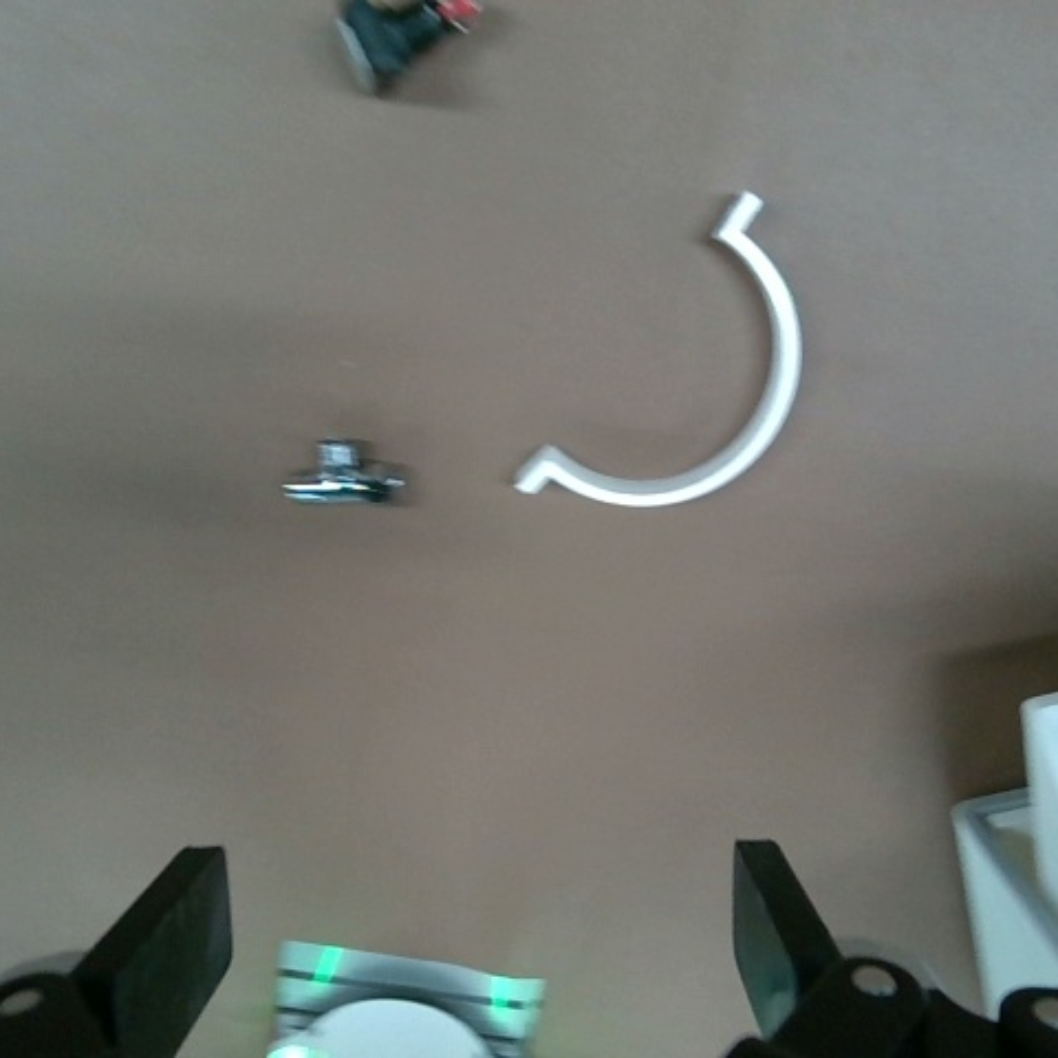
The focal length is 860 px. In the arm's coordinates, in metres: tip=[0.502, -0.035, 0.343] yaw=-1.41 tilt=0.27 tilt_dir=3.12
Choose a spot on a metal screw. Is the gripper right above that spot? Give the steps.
Metal screw: at (1054, 1012)
Where the gripper would land: (550, 436)
Error right in the picture ~ 0.072 m
Error up in the picture ~ 0.031 m, ignoring height (the point only appears below the landing spot because of the viewpoint)
Picture right, in the arm's axes = (cos(yaw), sin(yaw)) = (cos(-1.41), sin(-1.41)) = (0.160, -0.987)
Picture up, in the arm's axes = (-sin(yaw), cos(yaw)) = (0.987, 0.160)
Move = error right * picture right + error up * picture up = 0.072 * (0.160, -0.987) + 0.031 * (0.987, 0.160) = (0.042, -0.066) m
Target = tip + move = (0.502, -0.035) + (0.042, -0.066) = (0.544, -0.101) m
Distance to move = sqrt(0.042**2 + (-0.066)**2) = 0.078 m
Lined up (within 0.02 m)? 0.078 >= 0.02, so no
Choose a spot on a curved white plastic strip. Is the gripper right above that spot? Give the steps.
Curved white plastic strip: at (549, 463)
Where the gripper would land: (550, 436)
Error right in the picture ~ 0.000 m
Error up in the picture ~ -0.012 m
Picture right, in the arm's axes = (cos(yaw), sin(yaw)) = (cos(-1.41), sin(-1.41)) = (0.160, -0.987)
Picture up, in the arm's axes = (-sin(yaw), cos(yaw)) = (0.987, 0.160)
Move = error right * picture right + error up * picture up = 0.000 * (0.160, -0.987) + (-0.012) * (0.987, 0.160) = (-0.012, -0.002) m
Target = tip + move = (0.502, -0.035) + (-0.012, -0.002) = (0.490, -0.037) m
Distance to move = sqrt((-0.012)**2 + (-0.002)**2) = 0.012 m
Lined up (within 0.02 m)? 0.012 < 0.02, so yes
